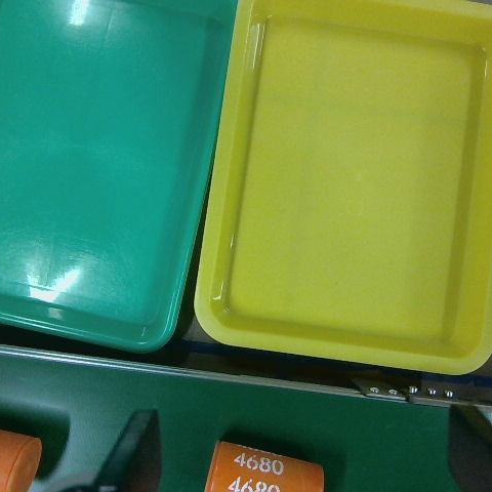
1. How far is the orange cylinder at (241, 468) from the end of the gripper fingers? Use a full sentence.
The distance from the fingertips to the orange cylinder at (241, 468) is 8.4 in.
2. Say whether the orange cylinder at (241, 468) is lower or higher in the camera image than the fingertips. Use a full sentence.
In the camera image, the orange cylinder at (241, 468) appears lower than the fingertips.
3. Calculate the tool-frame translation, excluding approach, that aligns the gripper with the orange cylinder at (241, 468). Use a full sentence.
In the tool frame, pointing the fingers straight at the orange cylinder at (241, 468) calls for a shift of 1.2 in left and 4.8 in down.
